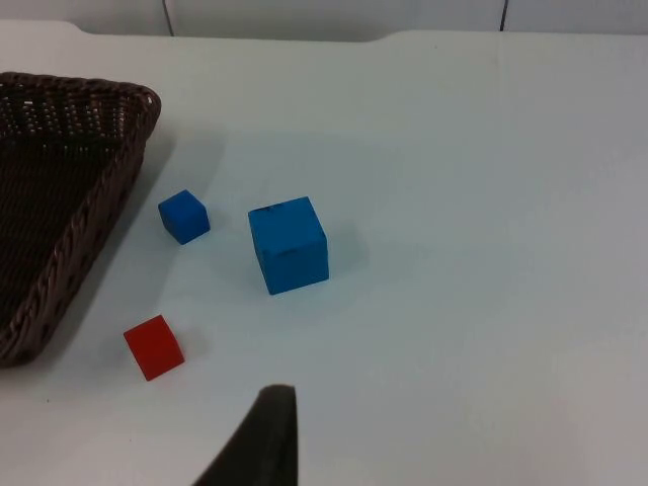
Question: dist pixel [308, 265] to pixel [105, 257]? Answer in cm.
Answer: 17.8 cm

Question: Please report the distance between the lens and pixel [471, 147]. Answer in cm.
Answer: 59.1 cm

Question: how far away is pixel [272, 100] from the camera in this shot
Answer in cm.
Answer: 65.5 cm

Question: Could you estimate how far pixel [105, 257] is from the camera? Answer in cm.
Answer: 52.2 cm

